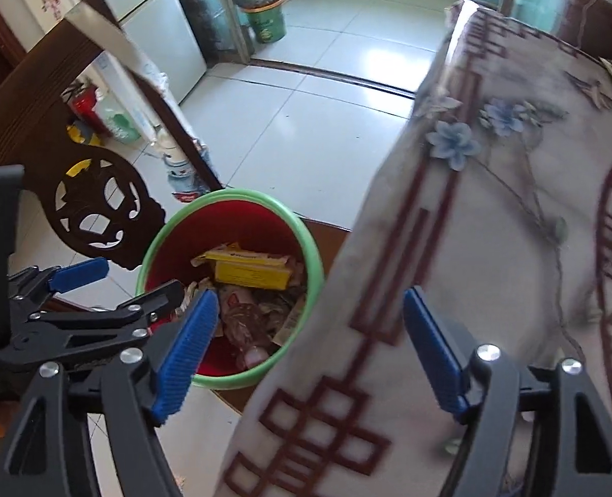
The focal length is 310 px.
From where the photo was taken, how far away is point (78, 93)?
1210 millimetres

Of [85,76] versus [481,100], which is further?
[85,76]

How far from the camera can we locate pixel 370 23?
1522mm

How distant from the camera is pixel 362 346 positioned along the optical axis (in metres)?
0.238

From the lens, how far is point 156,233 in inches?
20.18

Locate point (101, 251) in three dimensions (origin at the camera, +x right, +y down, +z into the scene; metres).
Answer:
(-0.326, 0.015, 0.425)

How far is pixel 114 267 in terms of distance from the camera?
3.808 feet

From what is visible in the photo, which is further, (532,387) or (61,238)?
(61,238)

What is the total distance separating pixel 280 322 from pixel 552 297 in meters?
0.341

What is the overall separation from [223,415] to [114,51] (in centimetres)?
100.7

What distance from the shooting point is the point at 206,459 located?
845 millimetres

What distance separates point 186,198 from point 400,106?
1057mm

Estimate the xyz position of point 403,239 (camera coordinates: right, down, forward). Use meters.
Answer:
(0.085, -0.007, 0.264)

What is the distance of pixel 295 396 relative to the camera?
23.2 cm

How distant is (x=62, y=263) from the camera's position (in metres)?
1.206

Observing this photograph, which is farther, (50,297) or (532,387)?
(50,297)

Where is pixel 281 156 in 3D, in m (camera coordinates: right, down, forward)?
(-0.099, -0.371, 1.230)

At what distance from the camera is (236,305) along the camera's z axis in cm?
42.4

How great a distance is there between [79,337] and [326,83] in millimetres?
1511

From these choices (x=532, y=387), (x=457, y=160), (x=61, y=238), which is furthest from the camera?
(x=61, y=238)

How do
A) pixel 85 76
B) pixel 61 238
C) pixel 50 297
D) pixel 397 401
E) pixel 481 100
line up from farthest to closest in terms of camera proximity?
pixel 85 76 → pixel 61 238 → pixel 481 100 → pixel 397 401 → pixel 50 297

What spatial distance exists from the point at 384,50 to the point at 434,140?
148.6 centimetres

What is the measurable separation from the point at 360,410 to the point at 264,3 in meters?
1.840
